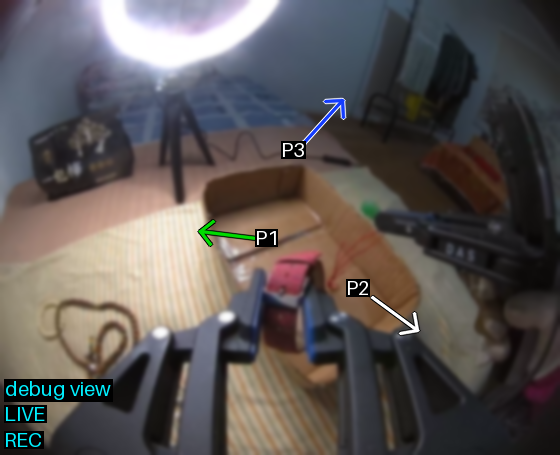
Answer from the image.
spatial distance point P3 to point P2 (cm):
207.4
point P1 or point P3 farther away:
point P3
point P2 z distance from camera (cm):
22.6
